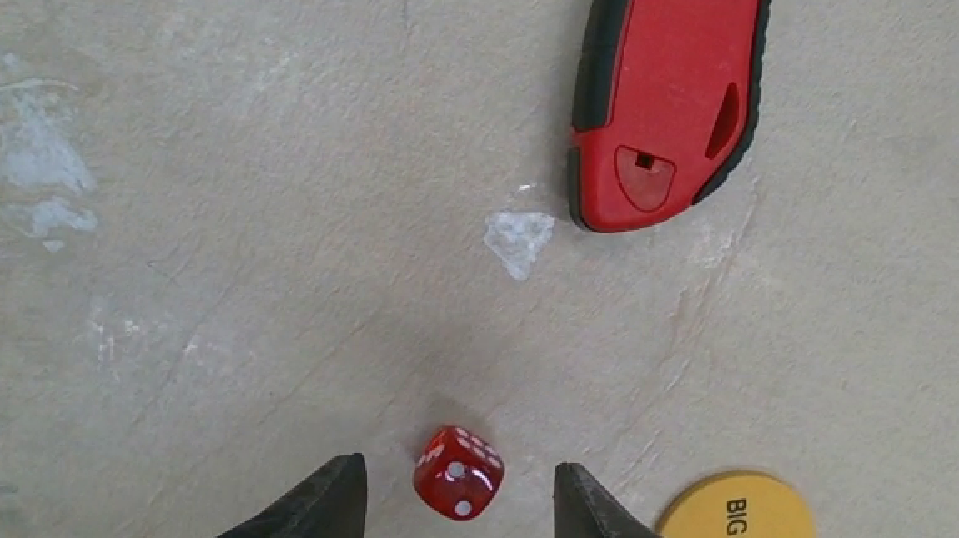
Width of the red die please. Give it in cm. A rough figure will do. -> 2 centimeters or so.
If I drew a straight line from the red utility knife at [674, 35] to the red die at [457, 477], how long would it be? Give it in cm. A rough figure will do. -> Around 11 centimeters.
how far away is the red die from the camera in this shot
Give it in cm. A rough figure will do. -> 18 centimeters, roughly.
